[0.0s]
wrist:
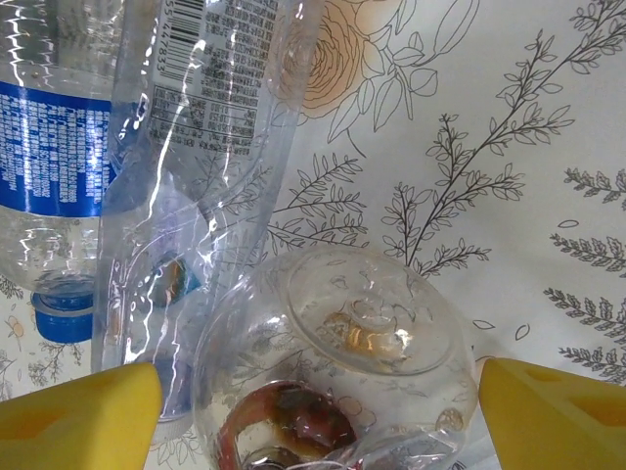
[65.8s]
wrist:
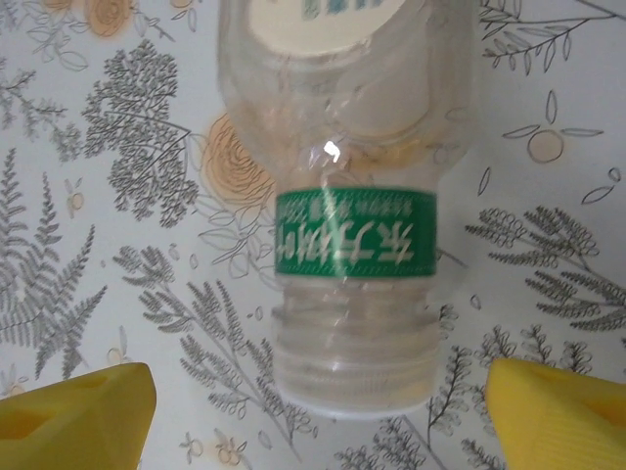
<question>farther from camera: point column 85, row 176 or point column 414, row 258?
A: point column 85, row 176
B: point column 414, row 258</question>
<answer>A</answer>
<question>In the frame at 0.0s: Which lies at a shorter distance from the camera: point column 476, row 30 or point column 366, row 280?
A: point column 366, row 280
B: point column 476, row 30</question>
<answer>B</answer>
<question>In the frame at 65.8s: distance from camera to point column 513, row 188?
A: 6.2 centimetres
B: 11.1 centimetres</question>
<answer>B</answer>
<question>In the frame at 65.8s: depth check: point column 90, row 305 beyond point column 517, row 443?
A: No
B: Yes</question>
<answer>B</answer>
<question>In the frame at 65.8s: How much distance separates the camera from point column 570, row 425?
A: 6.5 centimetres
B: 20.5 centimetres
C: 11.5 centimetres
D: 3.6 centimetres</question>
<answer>A</answer>
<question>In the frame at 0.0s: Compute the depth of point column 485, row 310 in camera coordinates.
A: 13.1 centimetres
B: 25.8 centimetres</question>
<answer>A</answer>
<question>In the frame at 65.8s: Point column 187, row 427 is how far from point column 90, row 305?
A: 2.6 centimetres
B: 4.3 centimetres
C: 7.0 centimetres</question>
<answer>C</answer>
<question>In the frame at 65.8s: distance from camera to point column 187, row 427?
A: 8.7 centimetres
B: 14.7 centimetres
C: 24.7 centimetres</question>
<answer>B</answer>
